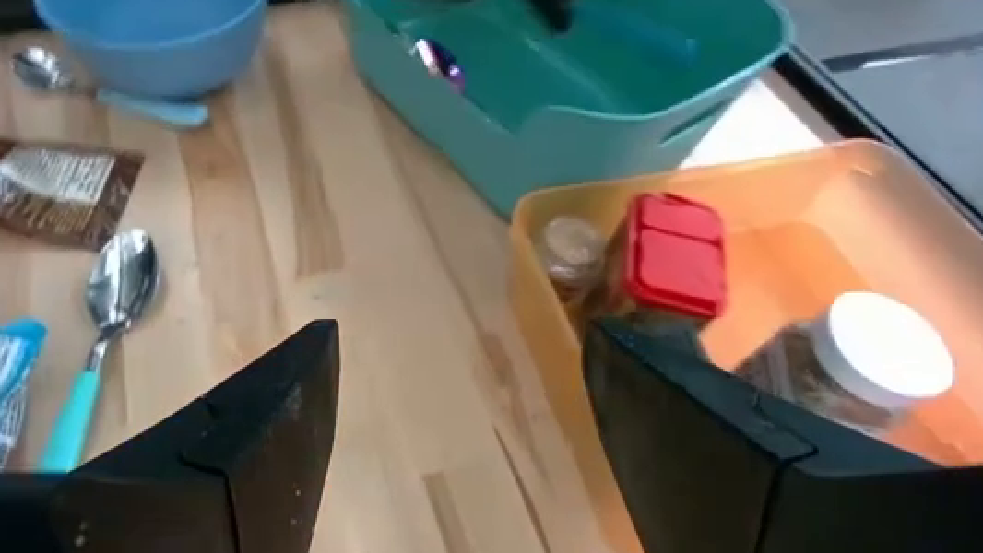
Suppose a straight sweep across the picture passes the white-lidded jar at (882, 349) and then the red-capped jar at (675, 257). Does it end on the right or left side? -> Left
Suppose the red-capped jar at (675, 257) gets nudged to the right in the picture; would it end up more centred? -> No
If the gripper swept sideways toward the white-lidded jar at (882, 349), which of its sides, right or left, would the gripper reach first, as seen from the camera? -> Left
